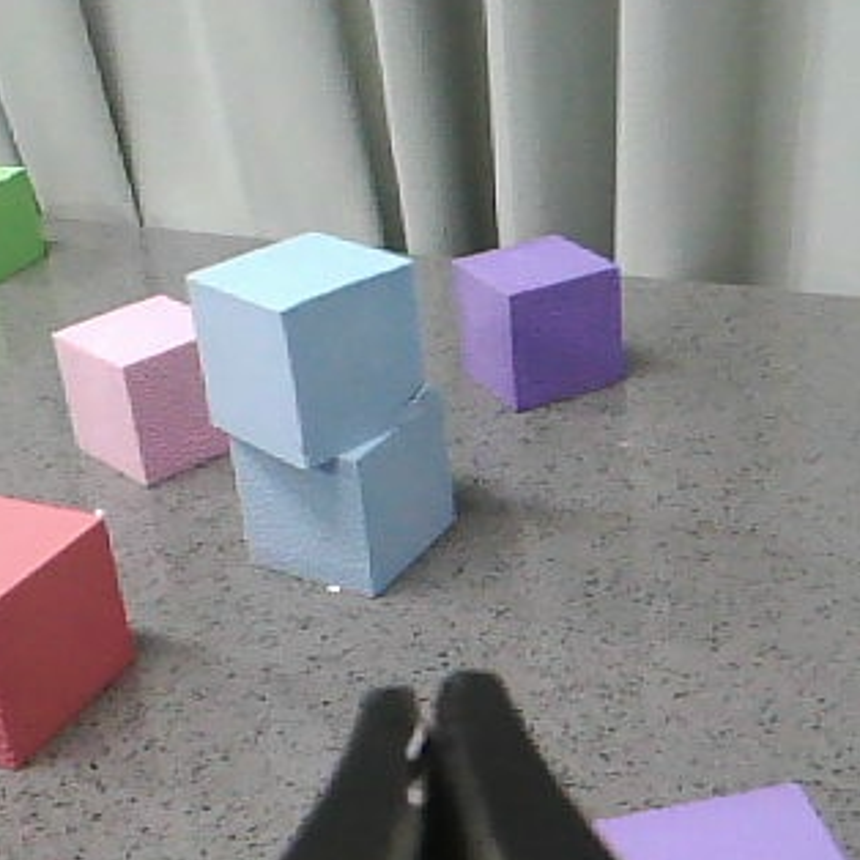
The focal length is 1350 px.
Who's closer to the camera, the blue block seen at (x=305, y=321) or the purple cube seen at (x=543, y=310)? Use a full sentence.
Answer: Between the blue block seen at (x=305, y=321) and the purple cube seen at (x=543, y=310), the lens is nearest to the blue block.
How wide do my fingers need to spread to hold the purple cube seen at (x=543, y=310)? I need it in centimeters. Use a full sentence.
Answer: The real-world width of the purple cube seen at (x=543, y=310) is close to 7.6 cm.
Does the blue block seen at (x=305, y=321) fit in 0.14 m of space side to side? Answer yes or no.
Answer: Yes
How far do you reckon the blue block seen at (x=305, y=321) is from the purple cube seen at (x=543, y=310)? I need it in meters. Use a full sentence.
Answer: The real-world distance between the blue block seen at (x=305, y=321) and the purple cube seen at (x=543, y=310) is approximately 0.189 m.
